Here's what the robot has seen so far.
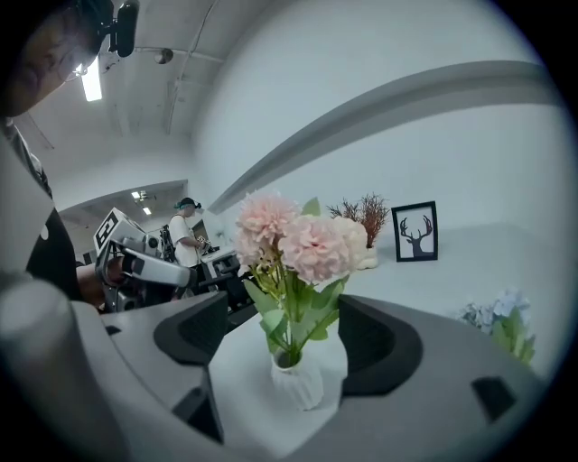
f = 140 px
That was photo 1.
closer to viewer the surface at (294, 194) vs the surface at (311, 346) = The surface at (311, 346).
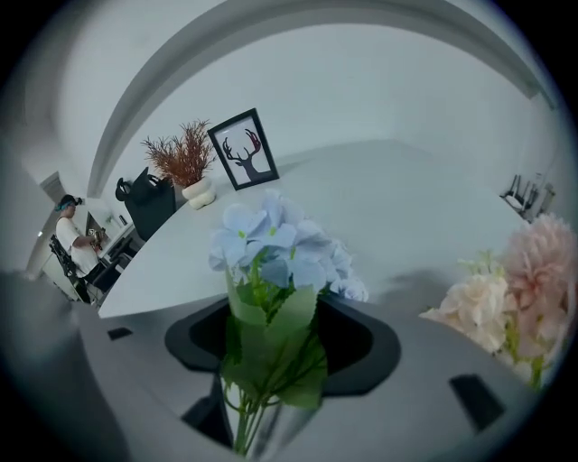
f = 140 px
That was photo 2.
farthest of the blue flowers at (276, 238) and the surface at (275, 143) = The surface at (275, 143).
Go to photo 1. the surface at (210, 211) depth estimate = 2.33 m.
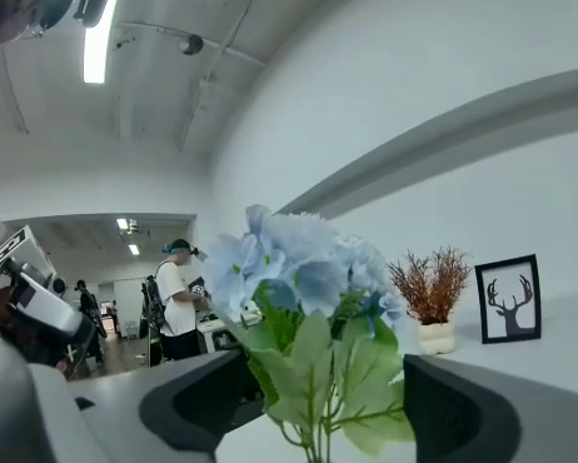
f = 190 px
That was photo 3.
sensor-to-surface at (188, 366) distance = 0.06 m.
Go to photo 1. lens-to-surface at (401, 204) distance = 0.57 m.
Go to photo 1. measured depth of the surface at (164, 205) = 3.35 m.
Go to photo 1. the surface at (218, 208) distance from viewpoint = 2.24 m.
